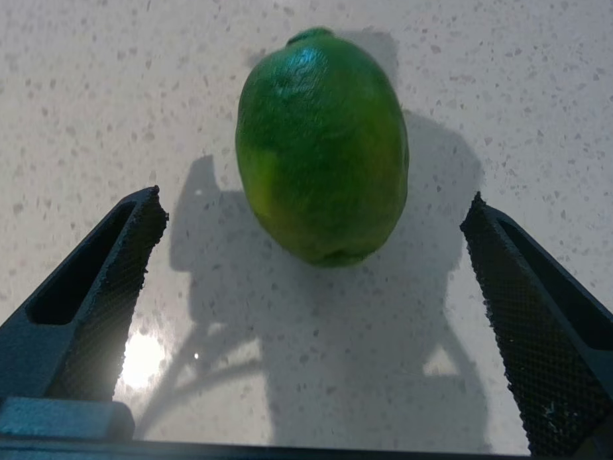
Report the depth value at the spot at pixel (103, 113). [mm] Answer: 165 mm
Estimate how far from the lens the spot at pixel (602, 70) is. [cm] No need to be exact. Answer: 20 cm
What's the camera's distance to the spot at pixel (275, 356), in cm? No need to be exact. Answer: 18 cm
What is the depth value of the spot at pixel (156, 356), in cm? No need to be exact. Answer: 17 cm
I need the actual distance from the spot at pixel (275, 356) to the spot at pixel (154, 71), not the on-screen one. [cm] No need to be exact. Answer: 13 cm
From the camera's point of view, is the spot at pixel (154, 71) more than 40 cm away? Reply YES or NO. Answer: NO
